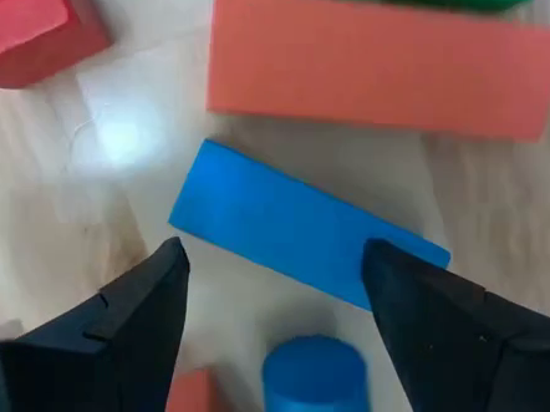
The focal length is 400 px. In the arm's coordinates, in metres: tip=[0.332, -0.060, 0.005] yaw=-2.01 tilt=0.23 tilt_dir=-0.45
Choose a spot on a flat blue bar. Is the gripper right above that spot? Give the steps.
Flat blue bar: pixel (302, 224)
Spot straight below the gripper: (275, 262)
Gap right in the picture ≈ 0.007 m
Gap up in the picture ≈ 0.012 m
Picture right, in the arm's axes = (cos(yaw), sin(yaw)) = (cos(-2.01), sin(-2.01)) = (-0.425, -0.905)
Picture up, in the arm's axes = (-sin(yaw), cos(yaw)) = (0.905, -0.425)
Move = gap right × picture right + gap up × picture up = 0.007 × (-0.425, -0.905) + 0.012 × (0.905, -0.425) = (0.008, -0.011) m
Goal = tip + move = (0.332, -0.060) + (0.008, -0.011) = (0.340, -0.071) m
Distance to move = √(0.008² + (-0.011)²) = 0.014 m
Lined up (within 0.02 m)? 0.014 < 0.02, so yes
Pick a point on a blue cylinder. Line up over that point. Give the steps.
Blue cylinder: pixel (315, 375)
Spot straight below the gripper: (275, 262)
Gap right in the picture ≈ 0.010 m
Gap up in the picture ≈ -0.026 m
Picture right, in the arm's axes = (cos(yaw), sin(yaw)) = (cos(-2.01), sin(-2.01)) = (-0.425, -0.905)
Picture up, in the arm's axes = (-sin(yaw), cos(yaw)) = (0.905, -0.425)
Move = gap right × picture right + gap up × picture up = 0.010 × (-0.425, -0.905) + (-0.026) × (0.905, -0.425) = (-0.028, 0.002) m
Goal = tip + move = (0.332, -0.060) + (-0.028, 0.002) = (0.304, -0.058) m
Distance to move = √((-0.028)² + 0.002²) = 0.028 m
Lined up already (within 0.02 m)? 0.028 ≥ 0.02, so no
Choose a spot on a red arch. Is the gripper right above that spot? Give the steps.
Red arch: pixel (10, 20)
Spot straight below the gripper: (275, 262)
Gap right in the picture ≈ -0.053 m
Gap up in the picture ≈ 0.056 m
Picture right, in the arm's axes = (cos(yaw), sin(yaw)) = (cos(-2.01), sin(-2.01)) = (-0.425, -0.905)
Picture up, in the arm's axes = (-sin(yaw), cos(yaw)) = (0.905, -0.425)
Move = gap right × picture right + gap up × picture up = -0.053 × (-0.425, -0.905) + 0.056 × (0.905, -0.425) = (0.073, 0.024) m
Goal = tip + move = (0.332, -0.060) + (0.073, 0.024) = (0.405, -0.036) m
Distance to move = √(0.073² + 0.024²) = 0.077 m
Lined up (within 0.02 m)? 0.077 ≥ 0.02, so no
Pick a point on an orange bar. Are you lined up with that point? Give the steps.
Orange bar: pixel (382, 60)
Spot straight below the gripper: (275, 262)
Gap right in the picture ≈ 0.022 m
Gap up in the picture ≈ 0.049 m
Picture right, in the arm's axes = (cos(yaw), sin(yaw)) = (cos(-2.01), sin(-2.01)) = (-0.425, -0.905)
Picture up, in the arm's axes = (-sin(yaw), cos(yaw)) = (0.905, -0.425)
Move = gap right × picture right + gap up × picture up = 0.022 × (-0.425, -0.905) + 0.049 × (0.905, -0.425) = (0.035, -0.041) m
Goal = tip + move = (0.332, -0.060) + (0.035, -0.041) = (0.367, -0.101) m
Distance to move = √(0.035² + (-0.041)²) = 0.054 m
Lined up (within 0.02 m)? 0.054 ≥ 0.02, so no
